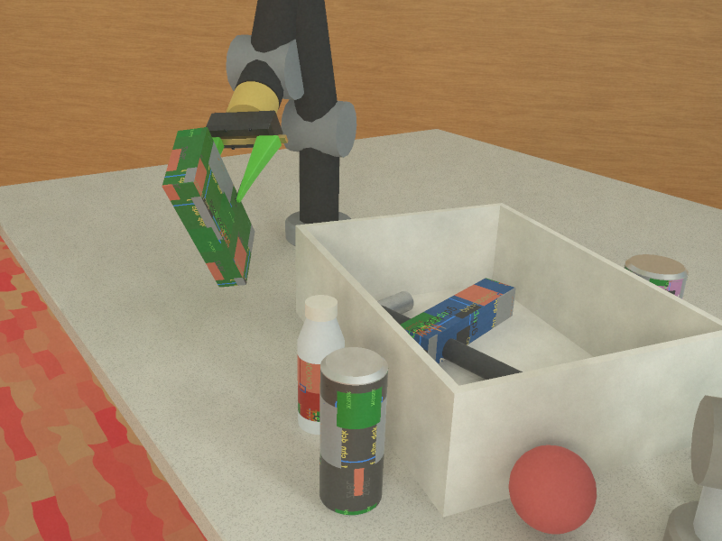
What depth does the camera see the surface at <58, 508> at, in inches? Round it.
Along the camera's viewing axis, the surface at <58, 508> is 65 inches out.
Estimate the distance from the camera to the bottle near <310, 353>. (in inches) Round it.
In camera coordinates, the bottle near <310, 353> has a depth of 26 inches.
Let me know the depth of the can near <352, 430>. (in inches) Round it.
The z-distance from the camera to the can near <352, 430> is 21 inches.
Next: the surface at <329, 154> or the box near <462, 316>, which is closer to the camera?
Depth-wise, of the surface at <329, 154> and the box near <462, 316>, the nearer is the box near <462, 316>.
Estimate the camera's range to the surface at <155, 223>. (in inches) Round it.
In camera coordinates, the surface at <155, 223> has a depth of 48 inches.
